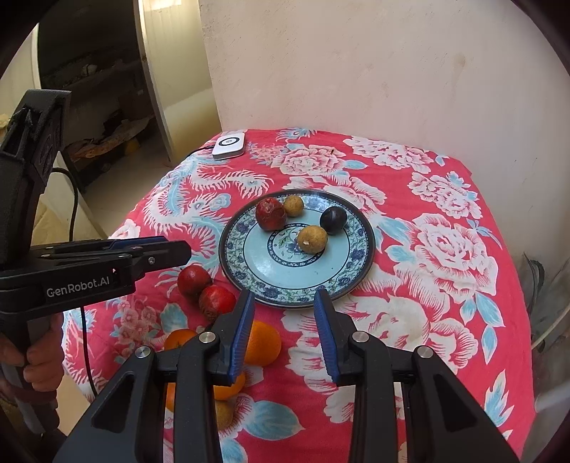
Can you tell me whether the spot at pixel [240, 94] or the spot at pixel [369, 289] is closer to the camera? The closer one is the spot at pixel [369, 289].
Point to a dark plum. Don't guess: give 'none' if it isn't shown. [333, 220]
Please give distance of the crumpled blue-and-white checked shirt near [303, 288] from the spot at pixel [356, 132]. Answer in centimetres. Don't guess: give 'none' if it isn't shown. none
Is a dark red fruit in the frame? yes
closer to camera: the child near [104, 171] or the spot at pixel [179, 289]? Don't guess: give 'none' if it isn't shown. none
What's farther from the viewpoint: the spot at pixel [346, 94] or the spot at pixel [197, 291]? The spot at pixel [346, 94], it's more distant.
